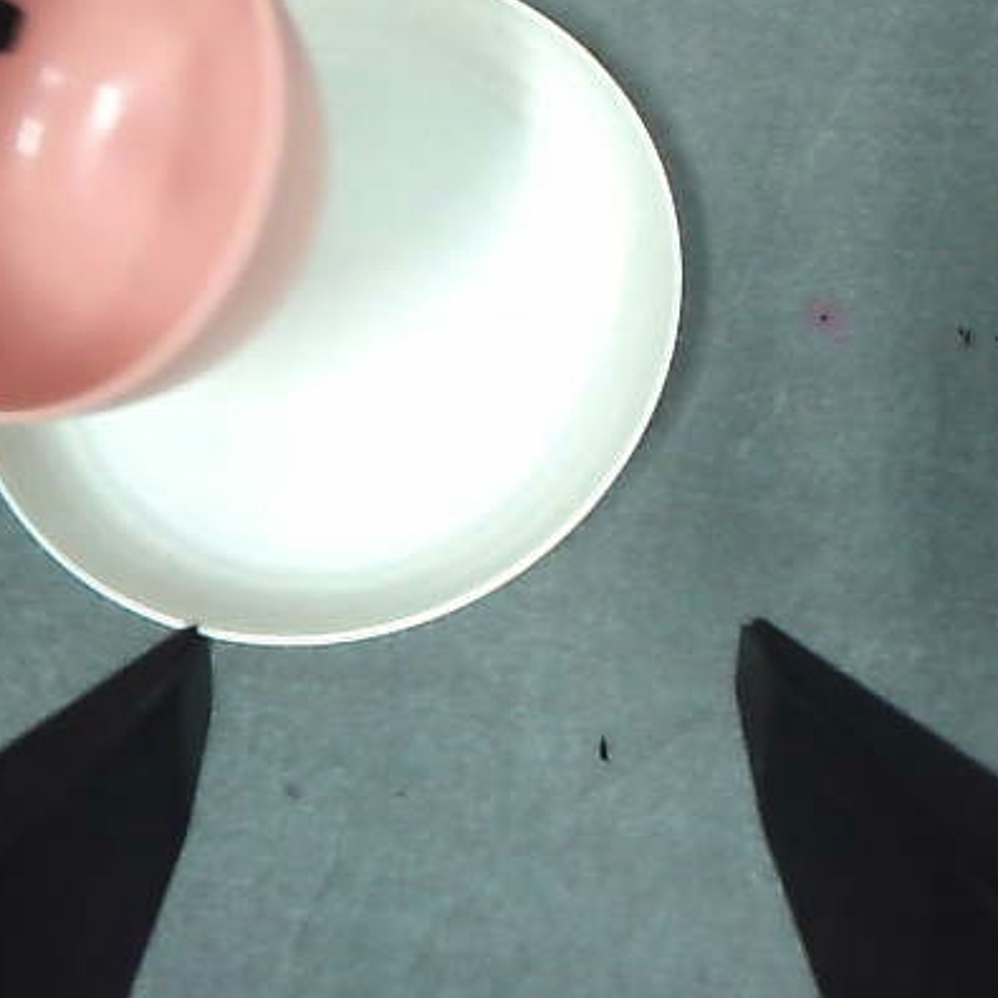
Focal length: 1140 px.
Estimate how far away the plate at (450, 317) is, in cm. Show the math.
Real size ≈ 19.5 cm
Edge pixels: (179, 624), (567, 36)
Size in pixels = √((567 - 179)² + (624 - 36)²) = 704 px
Depth = focal length · real size / size in pixels = 1140 · 19.5 / 704 = 31.6 cm
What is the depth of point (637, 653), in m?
0.300
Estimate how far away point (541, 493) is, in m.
0.301
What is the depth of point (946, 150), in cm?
33.4
